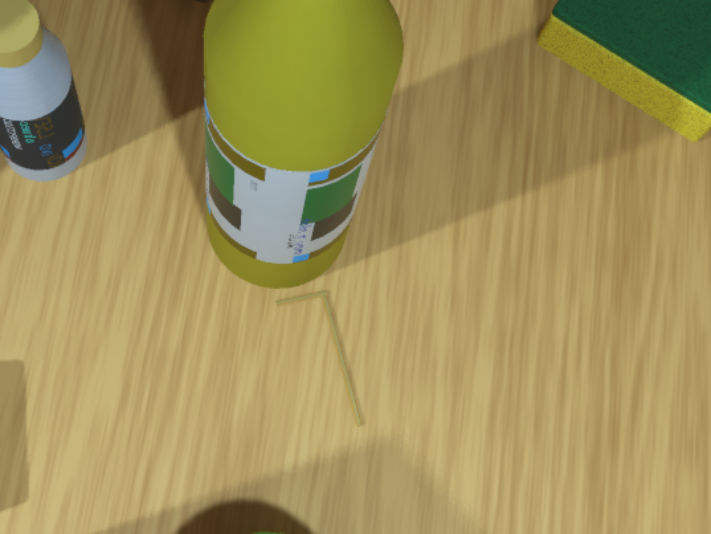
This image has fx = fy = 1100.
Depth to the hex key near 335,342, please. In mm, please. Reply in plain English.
Relative to the camera, the hex key near 335,342 sits at a depth of 569 mm.

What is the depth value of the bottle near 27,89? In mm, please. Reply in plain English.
The z-distance from the camera to the bottle near 27,89 is 496 mm.

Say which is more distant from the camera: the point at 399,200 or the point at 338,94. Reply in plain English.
Between the point at 399,200 and the point at 338,94, the object deeper in the scene is the point at 399,200.

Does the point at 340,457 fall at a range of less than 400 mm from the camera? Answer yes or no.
no

